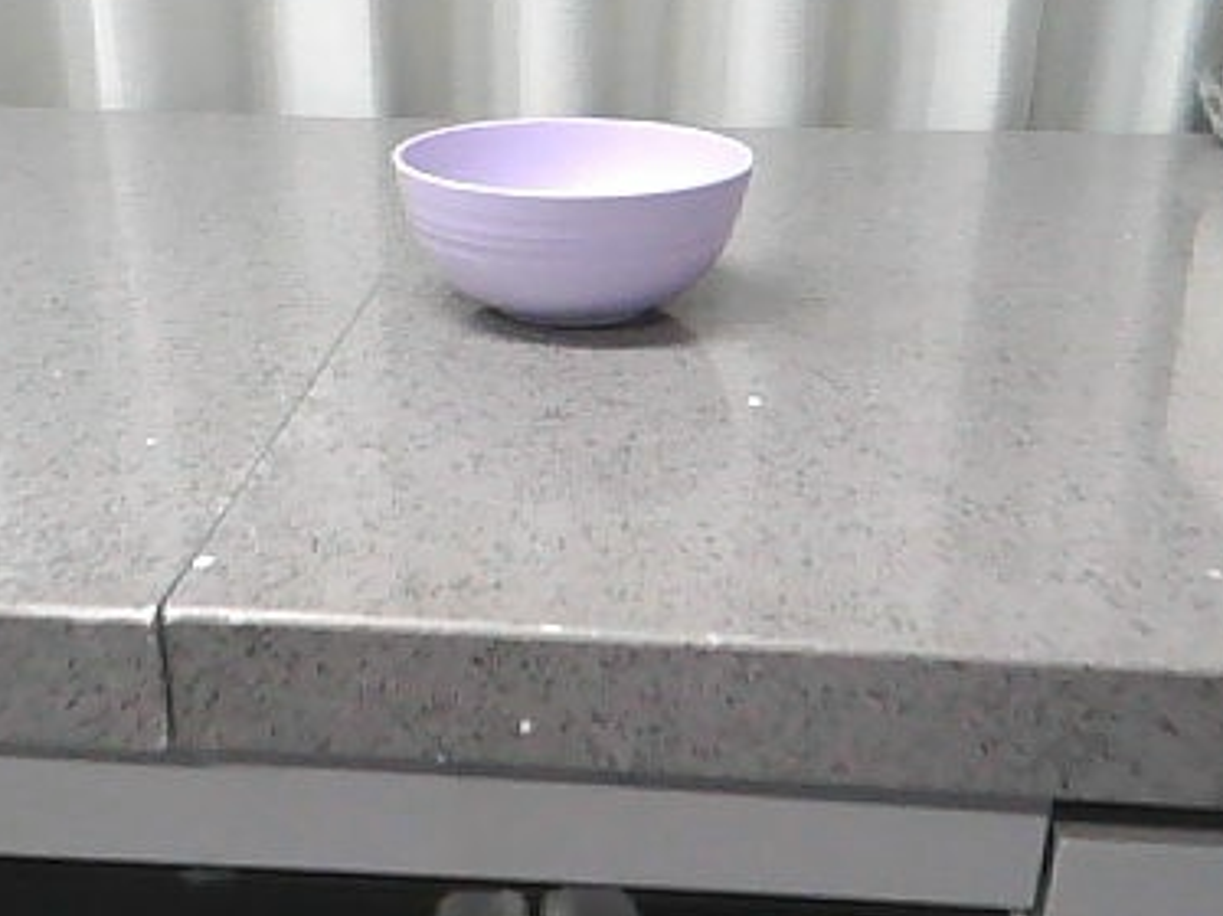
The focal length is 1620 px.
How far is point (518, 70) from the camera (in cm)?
96.6
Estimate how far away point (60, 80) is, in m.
1.020
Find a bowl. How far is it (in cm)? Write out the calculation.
Location: (557, 217)
Edge pixels: (410, 222), (734, 222)
Size in the image = 734 - 410 = 324 px
True size ≈ 11.4 cm
Distance from the camera = focal length * true size / size in the image = 1620 * 11.4 / 324 = 57.0 cm
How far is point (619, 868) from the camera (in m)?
0.430
